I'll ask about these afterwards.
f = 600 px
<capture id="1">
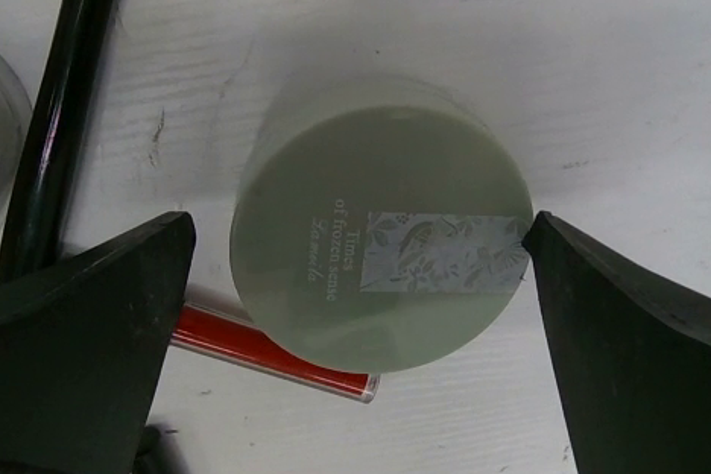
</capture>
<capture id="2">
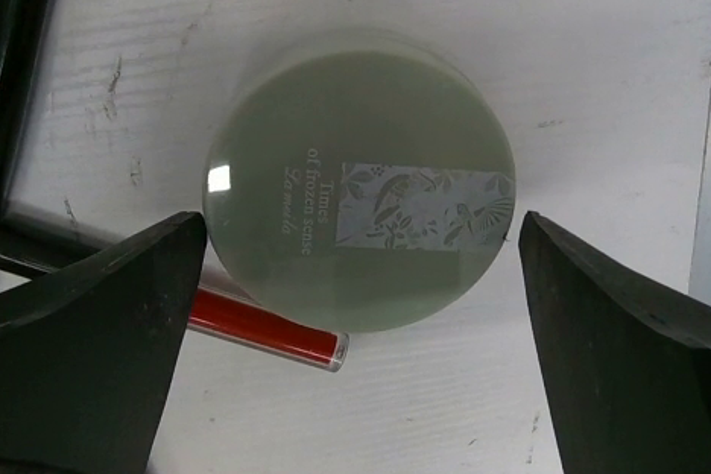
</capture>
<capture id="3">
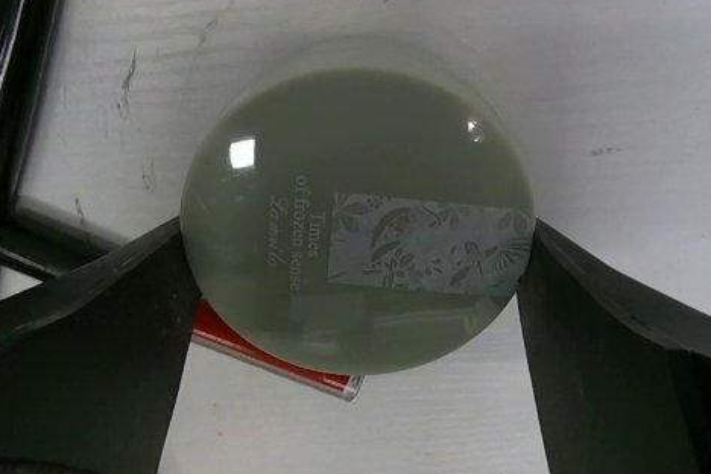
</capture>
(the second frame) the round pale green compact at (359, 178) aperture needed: 7.2 cm.
